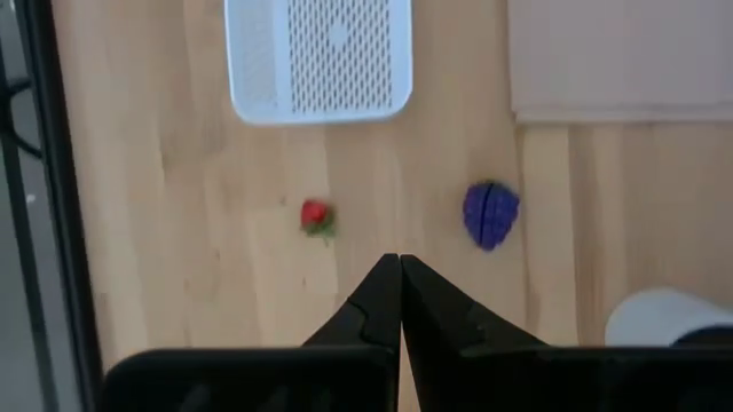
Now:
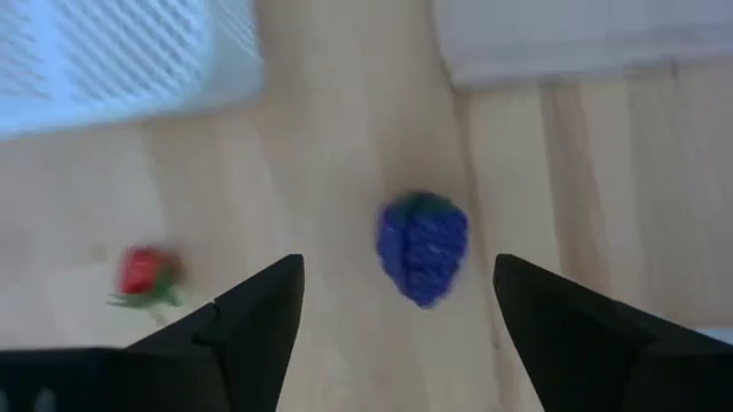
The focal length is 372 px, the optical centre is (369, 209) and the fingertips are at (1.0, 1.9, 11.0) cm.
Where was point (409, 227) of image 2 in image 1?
[488, 196]
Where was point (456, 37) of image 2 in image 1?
[521, 95]
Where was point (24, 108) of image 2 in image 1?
[255, 108]
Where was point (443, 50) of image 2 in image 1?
[513, 102]
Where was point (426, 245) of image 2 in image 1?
[495, 209]
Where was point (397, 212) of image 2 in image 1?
[480, 189]
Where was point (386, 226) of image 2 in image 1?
[471, 196]
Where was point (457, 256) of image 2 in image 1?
[512, 220]
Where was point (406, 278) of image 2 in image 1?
[480, 228]
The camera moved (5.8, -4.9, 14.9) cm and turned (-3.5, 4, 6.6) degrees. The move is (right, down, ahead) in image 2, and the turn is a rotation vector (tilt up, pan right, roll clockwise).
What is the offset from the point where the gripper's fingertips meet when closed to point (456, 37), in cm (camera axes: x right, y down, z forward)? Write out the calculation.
In image 1: (521, 95)
Lens distortion: small, but there's too little parallax to triangulate reliably
Estimated depth ≈ 19.6 cm
Right of the camera = (x − centre x) × depth ÷ focal length = (456 − 369) × 19.6 ÷ 372 = 4.6 cm
Down from the camera = (y − centre y) × depth ÷ focal length = (37 − 209) × 19.6 ÷ 372 = -9.1 cm
From the fingertips = (right, down, depth) − fingertips = (4.6, -9.1, 19.6) − (1.0, 1.9, 11.0) = (3.6, -11.0, 8.6) cm
If I closed now, would that point be between the fingertips? no
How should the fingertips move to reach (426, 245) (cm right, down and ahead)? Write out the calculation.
In image 1: (495, 209)
Lens distortion: small
Corrected for the turn = (495, 209) rotated by (3.5, -4, -6.6) degrees = (465, 174)
Parallax in y = 174 − 245 = -71 px
Pixels from centre = 174 − 209 = -35 px
Depth = (focal length × move down − pixels from centre × move ahead) ÷ parallax = (372 × (-4.9) − (-35) × 14.9) ÷ (-71) = (-1822.8 − (-521.5)) ÷ (-71) = -1301.3 ÷ (-71) = 18.3 cm
Right of the camera = (x − centre x) × depth ÷ focal length = (426 − 369) × 18.3 ÷ 372 = 2.8 cm
Down from the camera = (y − centre y) × depth ÷ focal length = (245 − 209) × 18.3 ÷ 372 = 1.8 cm
From the fingertips = (right, down, depth) − fingertips = (2.8, 1.8, 18.3) − (1.0, 1.9, 11.0) = (1.8, -0.1, 7.3) cm
If I closed now, would that point be between the fingertips? no
